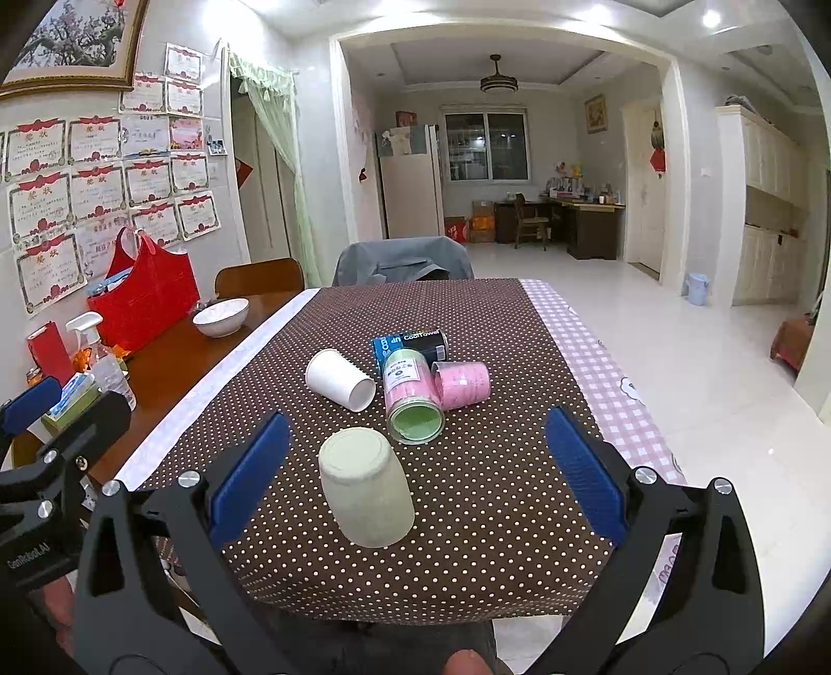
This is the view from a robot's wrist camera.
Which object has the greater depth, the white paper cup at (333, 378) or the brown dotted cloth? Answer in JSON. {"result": "white paper cup"}
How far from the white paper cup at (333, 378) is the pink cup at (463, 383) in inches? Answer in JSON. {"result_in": 6.9}
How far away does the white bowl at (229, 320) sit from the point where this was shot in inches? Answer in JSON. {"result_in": 27.6}
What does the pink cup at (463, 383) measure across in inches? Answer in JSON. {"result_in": 2.8}
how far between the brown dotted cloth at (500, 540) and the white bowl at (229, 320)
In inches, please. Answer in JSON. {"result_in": 29.2}
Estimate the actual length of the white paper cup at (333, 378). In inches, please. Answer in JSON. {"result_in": 4.1}
